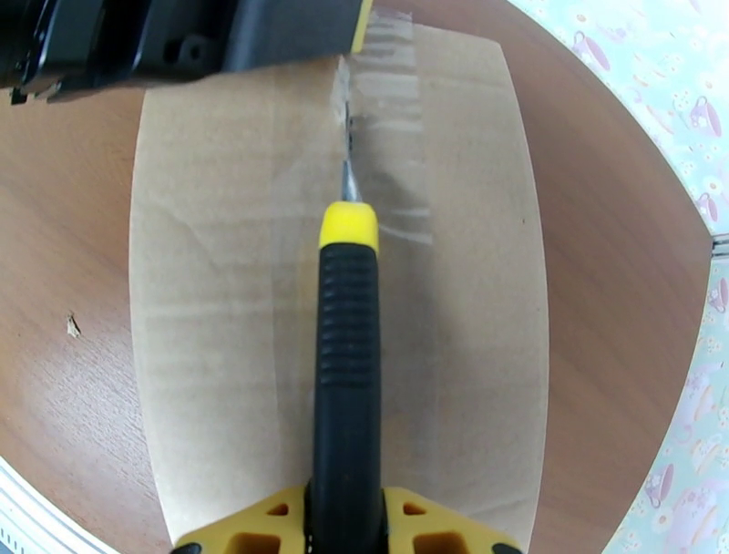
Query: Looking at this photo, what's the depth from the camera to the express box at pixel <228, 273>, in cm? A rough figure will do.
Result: 10 cm, roughly.
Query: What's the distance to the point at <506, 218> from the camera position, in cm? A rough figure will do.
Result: 11 cm from the camera.
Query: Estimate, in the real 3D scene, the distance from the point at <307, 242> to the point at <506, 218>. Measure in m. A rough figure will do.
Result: roughly 0.06 m
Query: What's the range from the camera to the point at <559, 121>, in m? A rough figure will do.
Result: Its depth is about 0.31 m.
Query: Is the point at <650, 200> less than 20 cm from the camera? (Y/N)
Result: N
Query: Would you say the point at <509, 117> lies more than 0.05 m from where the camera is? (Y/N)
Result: Y
